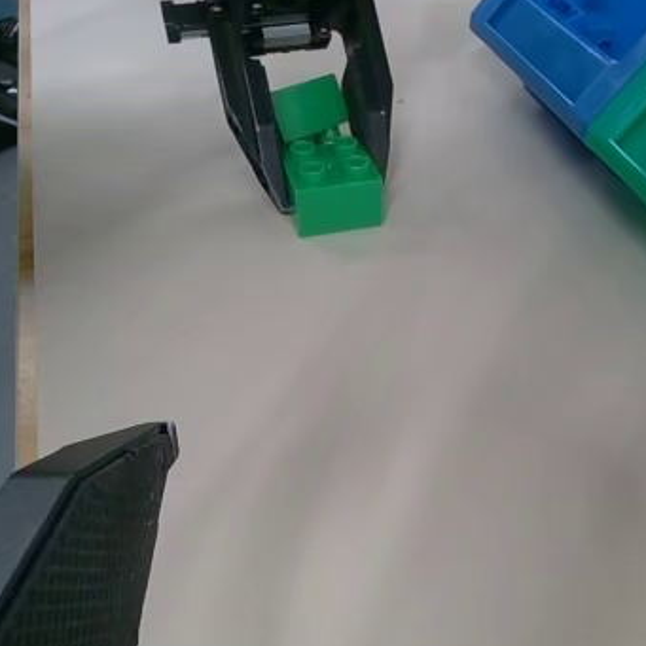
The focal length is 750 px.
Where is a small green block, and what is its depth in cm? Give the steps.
Position in the image: (311, 110)
Endpoints: (276, 120), (341, 98)
Span in the image = √((341 - 276)² + (120 - 98)²) = 69 px
Physical span ≈ 2.6 cm
Depth = focal length · physical span / span in the image = 750 · 2.6 / 69 = 28.3 cm
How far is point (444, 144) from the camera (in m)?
0.313
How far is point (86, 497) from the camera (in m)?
0.074
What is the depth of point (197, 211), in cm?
27.3
